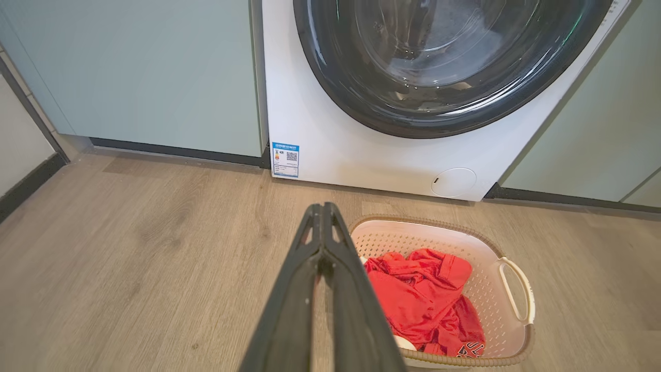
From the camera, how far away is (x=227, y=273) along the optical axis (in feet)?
1.730

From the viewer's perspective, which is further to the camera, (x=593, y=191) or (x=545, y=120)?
(x=593, y=191)

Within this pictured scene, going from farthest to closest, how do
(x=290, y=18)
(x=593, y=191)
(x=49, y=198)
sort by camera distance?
(x=593, y=191), (x=49, y=198), (x=290, y=18)

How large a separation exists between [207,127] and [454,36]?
563 millimetres

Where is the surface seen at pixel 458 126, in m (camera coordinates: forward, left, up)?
(0.510, -0.261, 0.104)

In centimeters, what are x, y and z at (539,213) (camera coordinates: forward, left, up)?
(76.7, -65.3, -11.0)

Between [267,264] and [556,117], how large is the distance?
0.713 metres

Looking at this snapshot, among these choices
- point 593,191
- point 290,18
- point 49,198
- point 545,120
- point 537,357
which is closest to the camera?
point 290,18

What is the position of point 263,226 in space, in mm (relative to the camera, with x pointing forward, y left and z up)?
(621, 163, -117)

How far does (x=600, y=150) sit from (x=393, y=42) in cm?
60.1

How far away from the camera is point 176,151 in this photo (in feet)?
2.245

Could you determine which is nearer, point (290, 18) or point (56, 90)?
point (290, 18)

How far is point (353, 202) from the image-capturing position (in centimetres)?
70.7

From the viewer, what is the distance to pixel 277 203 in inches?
26.63

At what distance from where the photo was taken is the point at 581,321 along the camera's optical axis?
534 millimetres

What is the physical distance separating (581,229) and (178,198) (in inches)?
46.15

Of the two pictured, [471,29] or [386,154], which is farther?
[386,154]

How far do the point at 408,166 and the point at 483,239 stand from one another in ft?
0.800

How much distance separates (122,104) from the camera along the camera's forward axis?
0.578 m

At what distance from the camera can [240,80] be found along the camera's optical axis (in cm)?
52.2

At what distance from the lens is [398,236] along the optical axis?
1.690 feet

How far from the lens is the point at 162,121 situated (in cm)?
60.7

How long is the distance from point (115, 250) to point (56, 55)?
435mm
